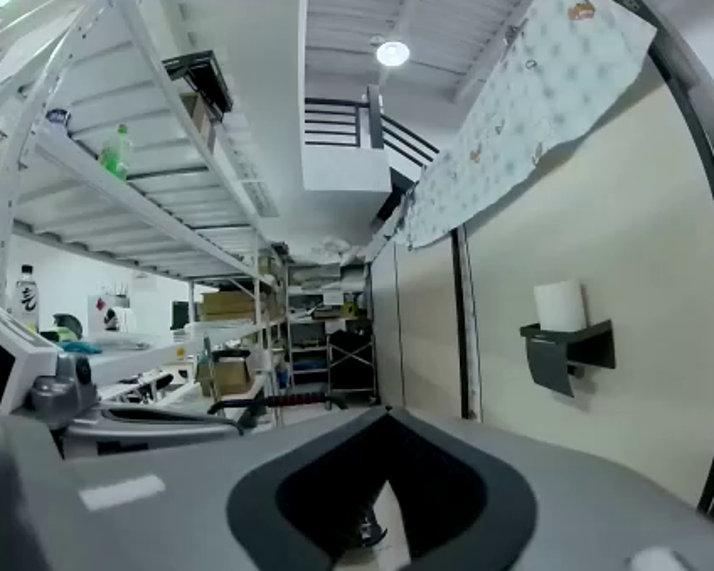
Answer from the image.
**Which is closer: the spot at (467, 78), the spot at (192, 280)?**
The spot at (192, 280) is closest.

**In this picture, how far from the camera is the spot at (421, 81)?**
4.2m from the camera.

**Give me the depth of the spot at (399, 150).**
3.1m, roughly.

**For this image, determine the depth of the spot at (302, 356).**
Depth: 3.5m.

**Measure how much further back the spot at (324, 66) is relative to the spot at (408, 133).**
Estimated 0.7m.

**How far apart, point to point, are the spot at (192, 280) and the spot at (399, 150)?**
The distance is about 2.8m.

